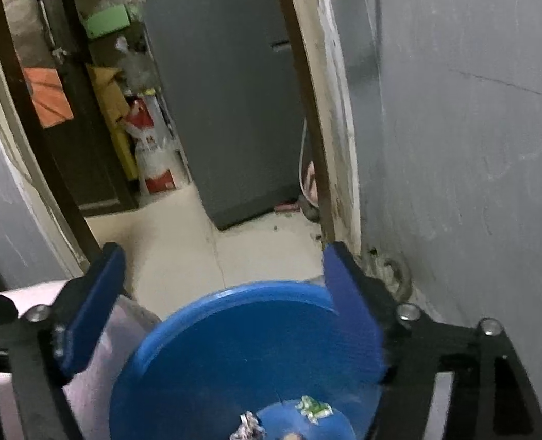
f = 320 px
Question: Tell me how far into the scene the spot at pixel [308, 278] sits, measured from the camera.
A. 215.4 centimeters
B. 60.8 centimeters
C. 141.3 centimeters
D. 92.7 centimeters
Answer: D

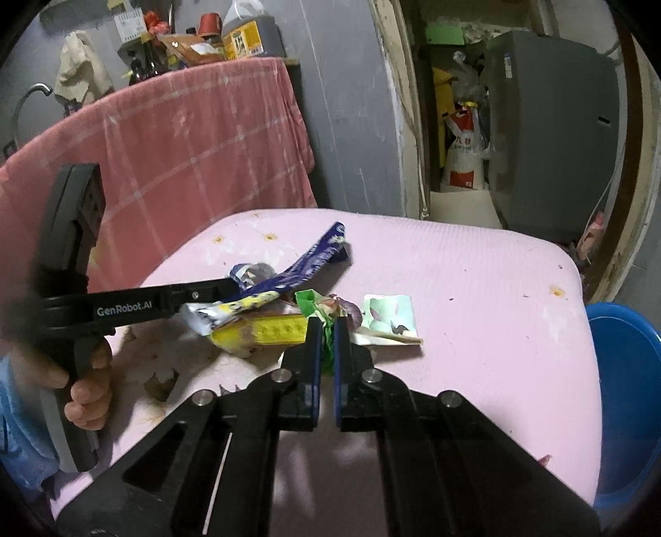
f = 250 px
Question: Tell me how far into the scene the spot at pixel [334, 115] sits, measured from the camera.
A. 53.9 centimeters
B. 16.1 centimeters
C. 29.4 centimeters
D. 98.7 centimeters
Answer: A

